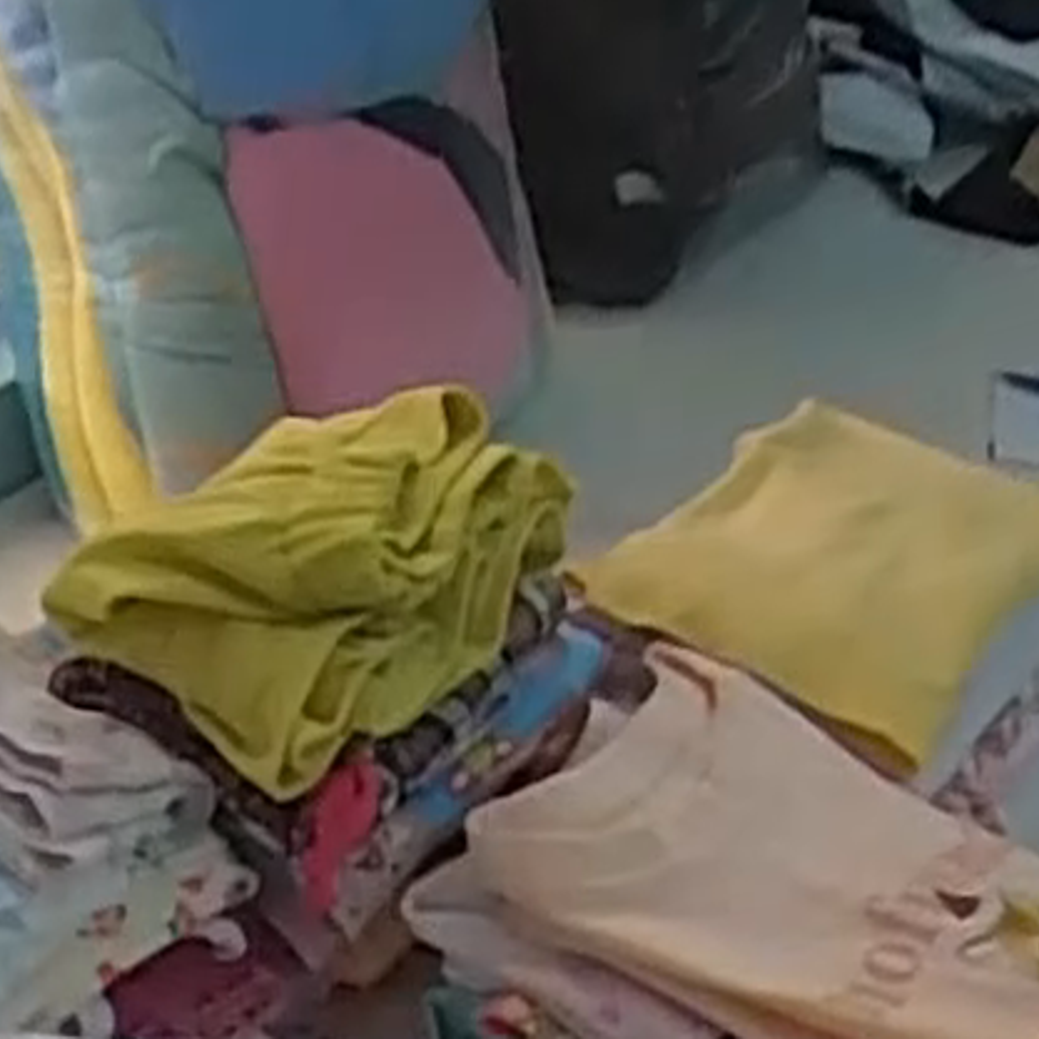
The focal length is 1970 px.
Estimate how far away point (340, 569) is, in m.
0.645
